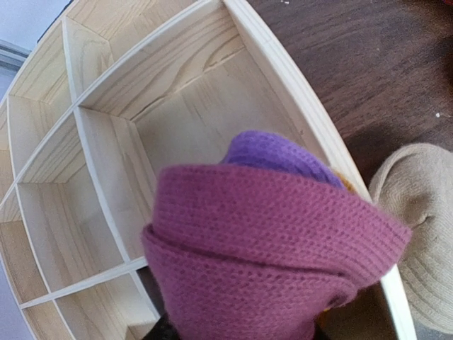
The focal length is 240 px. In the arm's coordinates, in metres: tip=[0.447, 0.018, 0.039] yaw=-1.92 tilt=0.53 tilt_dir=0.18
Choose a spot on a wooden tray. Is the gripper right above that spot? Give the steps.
Wooden tray: pixel (134, 88)
Where the gripper would land: (250, 275)
Error right in the image ≈ -0.053 m
Error up in the image ≈ 0.099 m
Image right, in the arm's axes = (cos(yaw), sin(yaw)) = (cos(-1.92), sin(-1.92)) = (-0.342, -0.940)
Image up, in the arm's axes = (-sin(yaw), cos(yaw)) = (0.940, -0.342)
Move = error right · image right + error up · image up = -0.053 · (-0.342, -0.940) + 0.099 · (0.940, -0.342) = (0.111, 0.016) m
Target = tip + move = (0.447, 0.018) + (0.111, 0.016) = (0.558, 0.034) m
Length of the move = √(0.111² + 0.016²) = 0.112 m
Lined up (within 0.02 m)? 0.112 ≥ 0.02, so no
